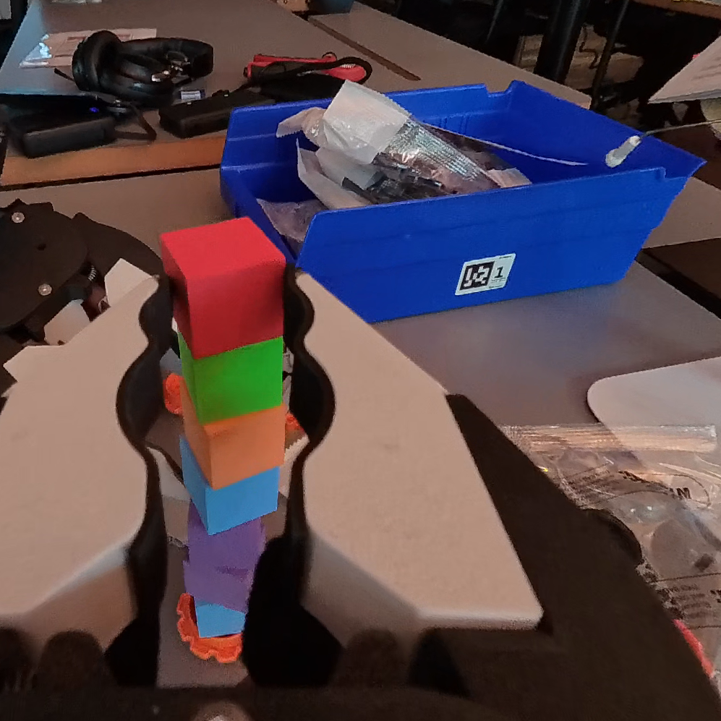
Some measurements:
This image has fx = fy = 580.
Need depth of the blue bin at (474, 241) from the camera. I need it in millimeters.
419 mm
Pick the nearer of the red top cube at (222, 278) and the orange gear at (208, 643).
The red top cube
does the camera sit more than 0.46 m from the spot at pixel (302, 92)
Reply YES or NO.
YES
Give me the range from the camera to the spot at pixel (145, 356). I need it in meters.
0.097 m
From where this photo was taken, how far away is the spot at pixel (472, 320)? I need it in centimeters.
45.8 cm
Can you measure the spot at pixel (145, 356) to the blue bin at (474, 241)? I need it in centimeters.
34.9 cm
